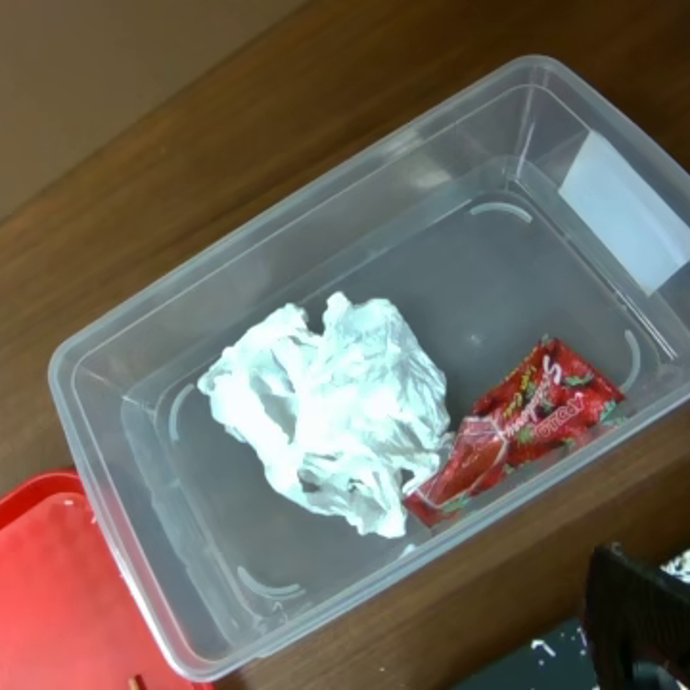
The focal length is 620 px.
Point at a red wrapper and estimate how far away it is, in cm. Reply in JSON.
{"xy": [541, 413], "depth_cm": 35.5}
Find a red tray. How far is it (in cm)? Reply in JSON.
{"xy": [64, 633], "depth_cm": 38.7}
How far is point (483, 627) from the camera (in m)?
0.34
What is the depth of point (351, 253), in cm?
40.6
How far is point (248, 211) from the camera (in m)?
0.45
